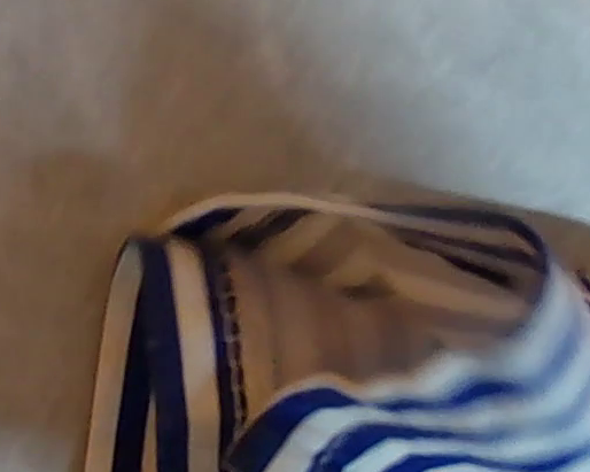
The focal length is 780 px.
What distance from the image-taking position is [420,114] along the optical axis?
136mm

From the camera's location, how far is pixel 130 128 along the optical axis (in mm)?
120

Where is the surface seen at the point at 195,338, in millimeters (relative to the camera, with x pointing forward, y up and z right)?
(109, -15, -14)

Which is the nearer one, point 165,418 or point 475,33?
point 165,418

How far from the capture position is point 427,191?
13.8 centimetres

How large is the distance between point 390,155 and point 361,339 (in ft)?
0.124

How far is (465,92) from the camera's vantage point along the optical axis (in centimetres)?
13.9

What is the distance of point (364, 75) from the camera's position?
13.2 cm

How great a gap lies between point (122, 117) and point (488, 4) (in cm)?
7.2

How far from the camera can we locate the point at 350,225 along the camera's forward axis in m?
0.124

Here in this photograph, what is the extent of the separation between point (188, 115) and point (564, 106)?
7.5cm

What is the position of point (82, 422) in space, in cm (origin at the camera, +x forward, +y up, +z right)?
(12.1, -3.1, -3.5)

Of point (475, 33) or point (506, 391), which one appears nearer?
point (506, 391)

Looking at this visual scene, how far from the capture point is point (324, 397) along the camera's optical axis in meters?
0.106

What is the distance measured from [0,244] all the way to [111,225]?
1.8 cm

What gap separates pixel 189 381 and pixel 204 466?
1.2cm

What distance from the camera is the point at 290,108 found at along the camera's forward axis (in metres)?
0.129

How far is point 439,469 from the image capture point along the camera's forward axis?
11.8 cm

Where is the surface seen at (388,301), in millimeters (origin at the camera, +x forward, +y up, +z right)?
(117, -10, 14)

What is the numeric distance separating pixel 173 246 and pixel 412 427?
45 millimetres

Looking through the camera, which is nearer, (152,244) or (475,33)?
(152,244)
